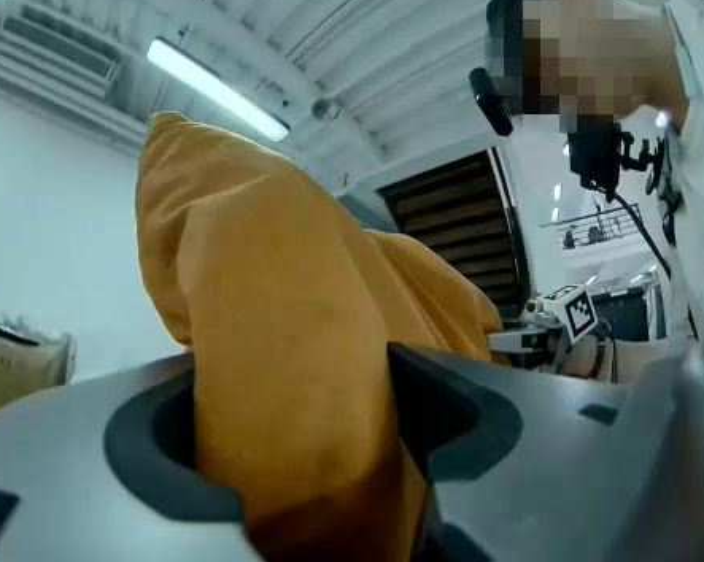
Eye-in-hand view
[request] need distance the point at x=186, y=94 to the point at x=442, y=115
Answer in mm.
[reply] Roughly 2330 mm in a straight line.
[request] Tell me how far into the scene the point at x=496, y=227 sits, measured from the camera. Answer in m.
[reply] The depth is 2.571 m.
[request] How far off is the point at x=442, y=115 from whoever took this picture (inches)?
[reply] Around 69.5 in.
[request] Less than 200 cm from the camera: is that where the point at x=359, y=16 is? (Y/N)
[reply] Y.
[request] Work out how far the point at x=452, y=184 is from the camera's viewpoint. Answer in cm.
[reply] About 246.8 cm.
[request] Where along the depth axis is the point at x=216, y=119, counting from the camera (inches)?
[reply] About 68.0 in from the camera.
